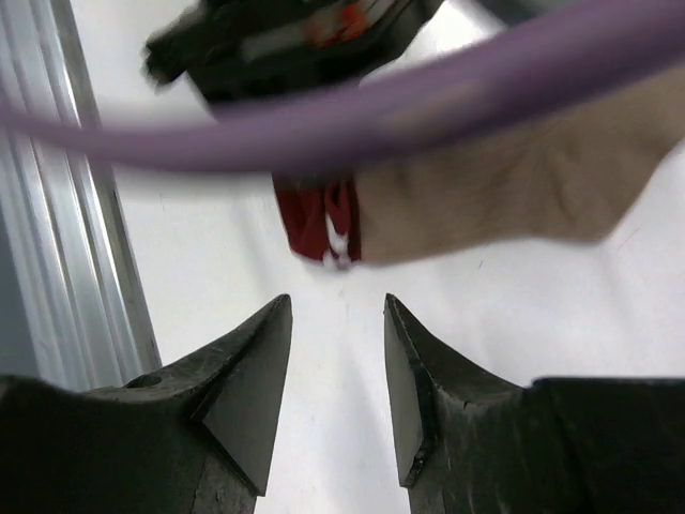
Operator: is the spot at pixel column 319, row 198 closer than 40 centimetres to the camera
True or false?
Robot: True
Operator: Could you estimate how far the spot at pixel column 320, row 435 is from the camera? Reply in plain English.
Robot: Depth: 25.3 centimetres.
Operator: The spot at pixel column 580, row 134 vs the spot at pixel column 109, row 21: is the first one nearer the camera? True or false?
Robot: True
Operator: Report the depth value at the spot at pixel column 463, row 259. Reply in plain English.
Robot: It's about 23.0 centimetres away.
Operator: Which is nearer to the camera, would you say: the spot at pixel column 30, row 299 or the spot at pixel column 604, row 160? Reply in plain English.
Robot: The spot at pixel column 604, row 160 is the nearer one.
